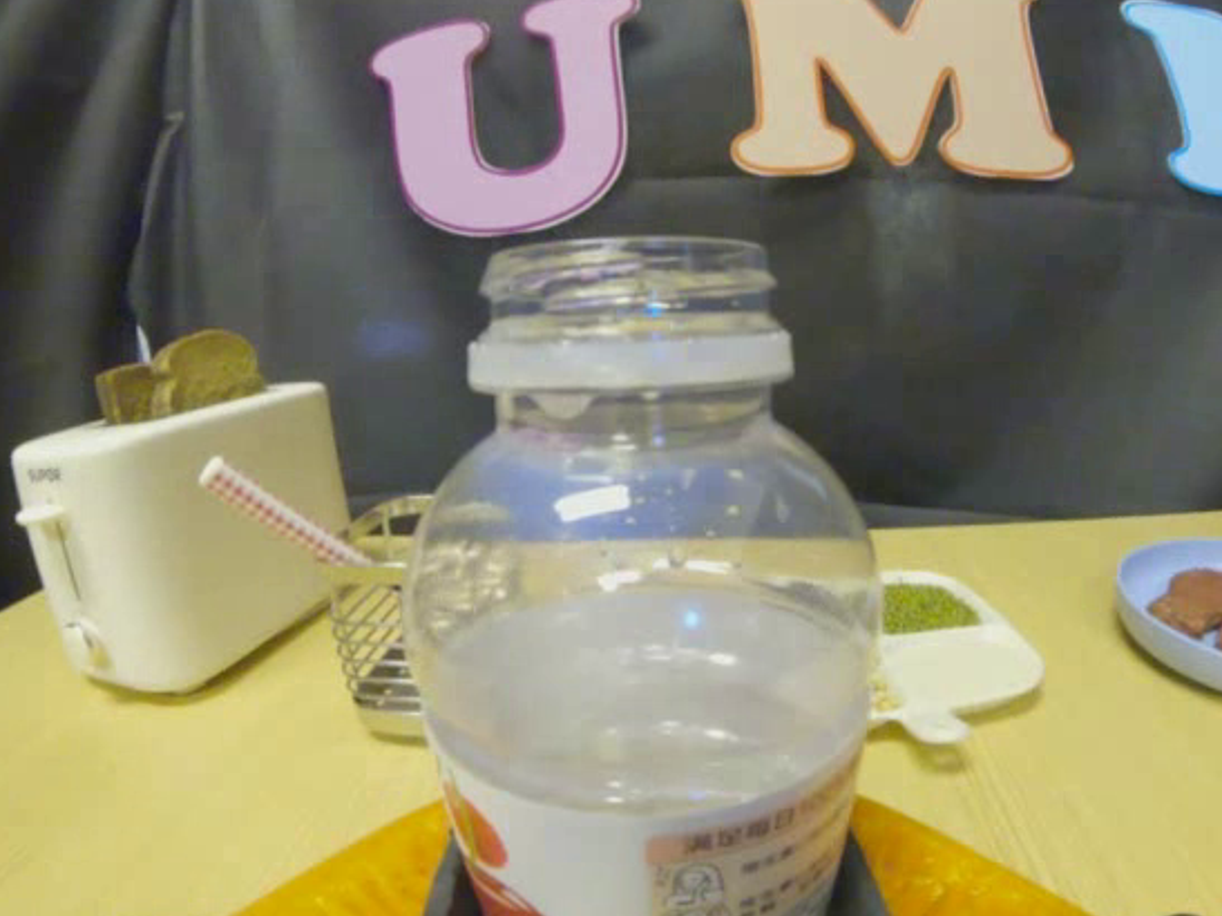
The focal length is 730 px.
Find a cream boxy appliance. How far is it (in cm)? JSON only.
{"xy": [179, 584], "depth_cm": 31.9}
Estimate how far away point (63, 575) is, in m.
0.295
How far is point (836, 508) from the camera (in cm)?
9.5
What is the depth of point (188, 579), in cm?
32.5
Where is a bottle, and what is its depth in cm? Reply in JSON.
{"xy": [646, 579], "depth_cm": 8.3}
